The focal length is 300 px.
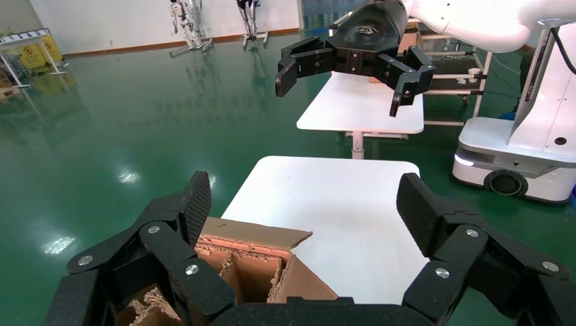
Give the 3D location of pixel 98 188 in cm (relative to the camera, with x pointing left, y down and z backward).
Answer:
(155.7, 17.9, -240.9)

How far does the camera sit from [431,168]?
6.961 ft

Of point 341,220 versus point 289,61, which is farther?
point 341,220

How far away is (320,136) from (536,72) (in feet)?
5.748

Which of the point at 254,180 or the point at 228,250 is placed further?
the point at 254,180

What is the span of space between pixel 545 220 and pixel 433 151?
0.832m

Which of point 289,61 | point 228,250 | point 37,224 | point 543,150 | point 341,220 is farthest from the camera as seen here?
point 37,224

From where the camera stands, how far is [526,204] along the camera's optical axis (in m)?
1.796

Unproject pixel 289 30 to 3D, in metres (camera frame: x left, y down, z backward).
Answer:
(-0.027, -3.062, -6.606)

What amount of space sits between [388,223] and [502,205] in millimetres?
1460

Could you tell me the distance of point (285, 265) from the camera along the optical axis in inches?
16.10

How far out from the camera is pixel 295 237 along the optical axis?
1.551 ft

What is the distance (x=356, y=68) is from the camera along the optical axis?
0.316 m

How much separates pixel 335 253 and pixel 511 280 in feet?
2.191

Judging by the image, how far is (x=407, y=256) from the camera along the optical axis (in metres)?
0.695

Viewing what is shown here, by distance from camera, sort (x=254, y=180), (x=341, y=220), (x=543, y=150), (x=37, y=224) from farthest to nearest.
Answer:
1. (x=37, y=224)
2. (x=543, y=150)
3. (x=254, y=180)
4. (x=341, y=220)

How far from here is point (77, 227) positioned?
2.057 m

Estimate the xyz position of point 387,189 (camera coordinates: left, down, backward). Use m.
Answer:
(-0.306, 0.072, -0.913)

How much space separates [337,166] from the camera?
3.520ft

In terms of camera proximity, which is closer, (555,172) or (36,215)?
(555,172)

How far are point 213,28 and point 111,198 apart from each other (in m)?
5.326

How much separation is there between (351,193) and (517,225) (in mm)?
1356

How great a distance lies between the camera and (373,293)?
2.057 ft
